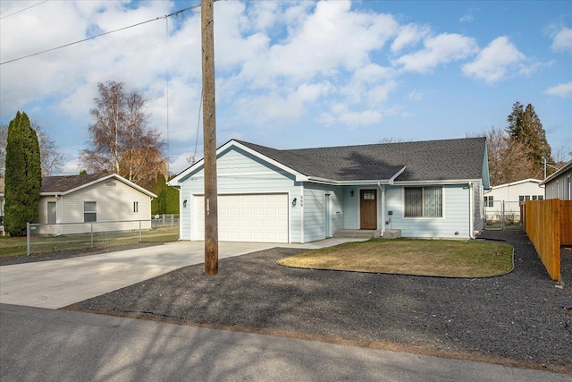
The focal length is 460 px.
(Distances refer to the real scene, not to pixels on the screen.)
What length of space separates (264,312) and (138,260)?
24.7ft

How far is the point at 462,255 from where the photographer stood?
13258 mm

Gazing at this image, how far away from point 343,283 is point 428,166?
12702 mm

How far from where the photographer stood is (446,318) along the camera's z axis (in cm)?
673

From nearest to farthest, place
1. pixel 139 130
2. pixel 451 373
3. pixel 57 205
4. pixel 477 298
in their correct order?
pixel 451 373 → pixel 477 298 → pixel 57 205 → pixel 139 130

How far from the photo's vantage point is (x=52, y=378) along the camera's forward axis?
15.4ft

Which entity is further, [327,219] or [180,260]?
[327,219]

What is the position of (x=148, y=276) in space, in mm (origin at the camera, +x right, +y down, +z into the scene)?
(-3173, 1984, 10625)

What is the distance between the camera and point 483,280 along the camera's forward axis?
31.0ft

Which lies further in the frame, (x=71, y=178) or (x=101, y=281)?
(x=71, y=178)

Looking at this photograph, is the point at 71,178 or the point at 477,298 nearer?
the point at 477,298

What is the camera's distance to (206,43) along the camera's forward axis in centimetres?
1032

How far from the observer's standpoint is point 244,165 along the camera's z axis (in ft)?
62.3

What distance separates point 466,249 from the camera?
1479 cm

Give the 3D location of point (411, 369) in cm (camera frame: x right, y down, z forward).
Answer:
(130, 183, 474)

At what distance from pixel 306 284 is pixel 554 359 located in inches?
194

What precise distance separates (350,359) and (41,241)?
1565 centimetres

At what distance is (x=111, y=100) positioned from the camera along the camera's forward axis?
3800cm

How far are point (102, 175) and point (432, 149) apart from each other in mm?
21076

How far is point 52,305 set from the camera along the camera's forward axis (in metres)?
8.13

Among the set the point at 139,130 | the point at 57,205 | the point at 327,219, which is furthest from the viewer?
the point at 139,130

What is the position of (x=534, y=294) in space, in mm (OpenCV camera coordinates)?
(4373, 1821, 8070)

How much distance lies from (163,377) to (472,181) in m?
16.3
